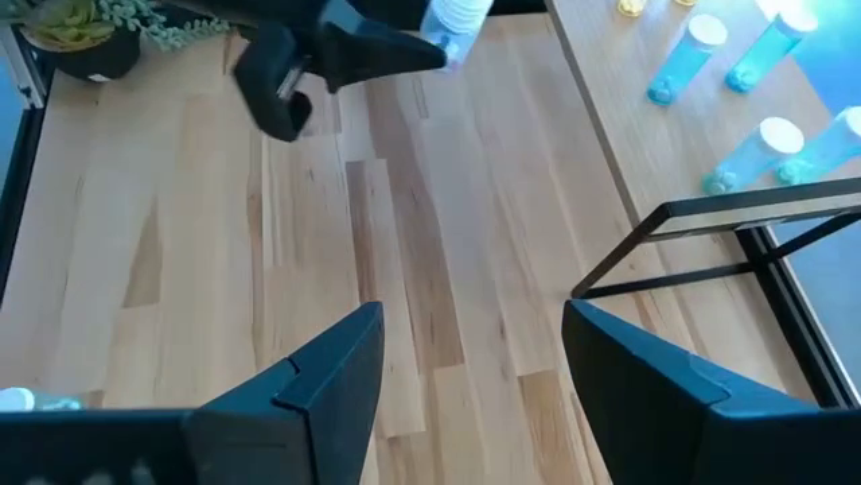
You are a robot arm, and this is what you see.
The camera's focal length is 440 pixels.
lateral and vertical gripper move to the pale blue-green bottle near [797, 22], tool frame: Right 236 mm and up 93 mm.
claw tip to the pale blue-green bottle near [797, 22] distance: 348 mm.
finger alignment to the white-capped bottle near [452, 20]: Left 3 mm and up 89 mm.
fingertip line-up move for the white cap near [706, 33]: Right 168 mm and up 85 mm.
